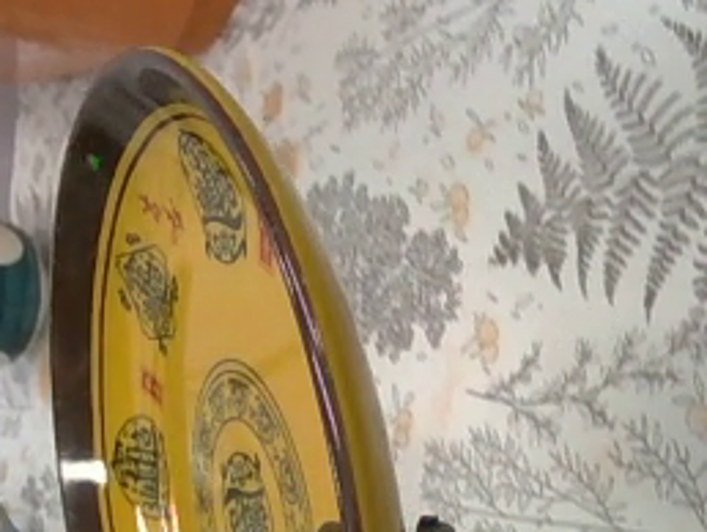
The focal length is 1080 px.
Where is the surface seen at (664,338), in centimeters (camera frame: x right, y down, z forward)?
(10.3, 2.4, 35.4)

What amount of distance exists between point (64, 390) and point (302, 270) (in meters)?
0.13

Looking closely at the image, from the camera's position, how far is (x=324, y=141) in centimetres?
53.5

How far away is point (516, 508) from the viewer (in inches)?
15.65

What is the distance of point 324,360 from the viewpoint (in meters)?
0.12

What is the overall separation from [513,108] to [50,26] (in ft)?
0.92

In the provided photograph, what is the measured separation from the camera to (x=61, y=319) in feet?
0.77

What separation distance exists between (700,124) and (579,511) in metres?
0.14

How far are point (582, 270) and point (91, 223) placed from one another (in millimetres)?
217

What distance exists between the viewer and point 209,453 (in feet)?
0.66

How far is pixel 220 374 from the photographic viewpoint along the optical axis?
19.2 cm

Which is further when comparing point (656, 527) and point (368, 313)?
point (368, 313)

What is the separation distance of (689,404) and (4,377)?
659 mm

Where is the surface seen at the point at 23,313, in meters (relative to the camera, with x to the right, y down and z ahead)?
(-0.233, 0.035, 0.774)

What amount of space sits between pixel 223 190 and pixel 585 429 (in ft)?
0.78

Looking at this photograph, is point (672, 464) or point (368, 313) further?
point (368, 313)

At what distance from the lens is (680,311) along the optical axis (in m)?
0.35

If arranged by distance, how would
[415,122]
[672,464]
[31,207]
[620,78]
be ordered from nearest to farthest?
[672,464], [620,78], [415,122], [31,207]

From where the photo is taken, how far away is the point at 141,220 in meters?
0.21

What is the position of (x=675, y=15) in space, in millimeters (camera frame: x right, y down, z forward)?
(109, -84, 371)

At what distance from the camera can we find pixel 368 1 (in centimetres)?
51.9

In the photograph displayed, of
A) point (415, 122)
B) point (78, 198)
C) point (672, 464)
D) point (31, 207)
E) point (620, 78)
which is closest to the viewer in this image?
point (78, 198)
